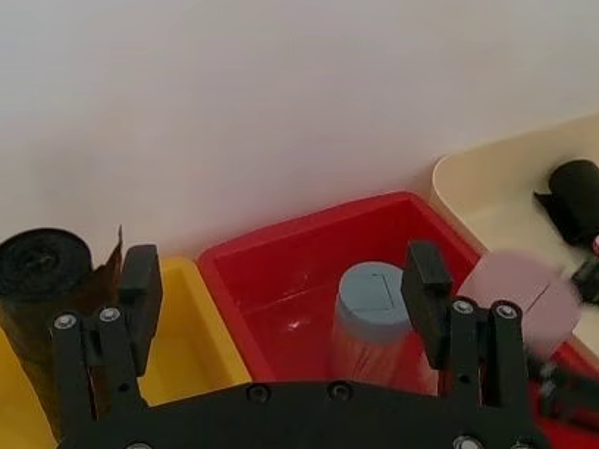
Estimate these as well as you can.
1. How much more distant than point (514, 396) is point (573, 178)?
43.1 cm
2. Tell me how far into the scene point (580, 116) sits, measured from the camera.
56.8 cm
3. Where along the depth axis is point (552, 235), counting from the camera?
56.6 cm
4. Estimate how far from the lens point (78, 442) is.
10.5 cm
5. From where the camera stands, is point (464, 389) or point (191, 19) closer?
Point (464, 389)
